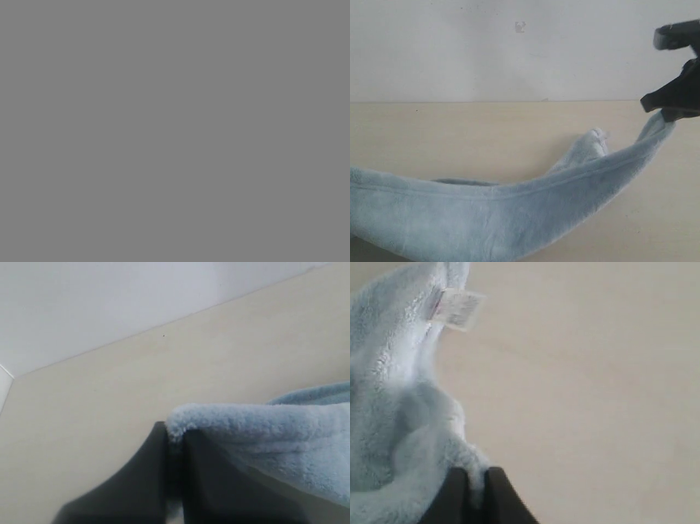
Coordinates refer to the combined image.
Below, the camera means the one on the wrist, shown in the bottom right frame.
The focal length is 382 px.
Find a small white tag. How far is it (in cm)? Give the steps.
Location: (457, 309)
Opposite edges: (449, 328), (462, 289)
Apparent size = sqrt((462 - 449)^2 + (328 - 289)^2) = 41 px
Actual size: about 3.6 cm
Distance = focal length * actual size / apparent size = 382 * 3.6 / 41 = 33.5 cm
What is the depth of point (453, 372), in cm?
33.2
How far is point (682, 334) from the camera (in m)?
0.360
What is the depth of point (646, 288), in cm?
36.4
